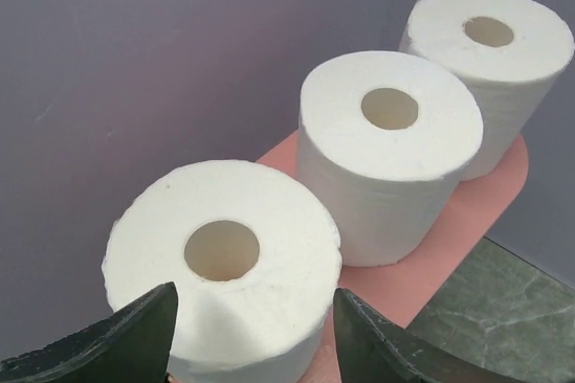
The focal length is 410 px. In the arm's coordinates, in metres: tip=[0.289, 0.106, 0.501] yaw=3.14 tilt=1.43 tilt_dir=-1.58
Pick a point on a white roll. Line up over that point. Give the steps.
White roll: at (501, 42)
Where the gripper would land: (254, 322)
Error right in the picture ~ 0.170 m
Error up in the picture ~ 0.215 m
Picture right, in the arm's axes = (cos(yaw), sin(yaw)) = (cos(3.14), sin(3.14)) = (-1.000, 0.002)
Picture up, in the arm's axes = (-sin(yaw), cos(yaw)) = (-0.002, -1.000)
Move = error right * picture right + error up * picture up = 0.170 * (-1.000, 0.002) + 0.215 * (-0.002, -1.000) = (-0.170, -0.215) m
Target = tip + move = (0.289, 0.106) + (-0.170, -0.215) = (0.119, -0.109) m
Distance to move = sqrt((-0.170)**2 + (-0.215)**2) = 0.274 m
Lined up already (within 0.02 m)? 0.274 >= 0.02, so no
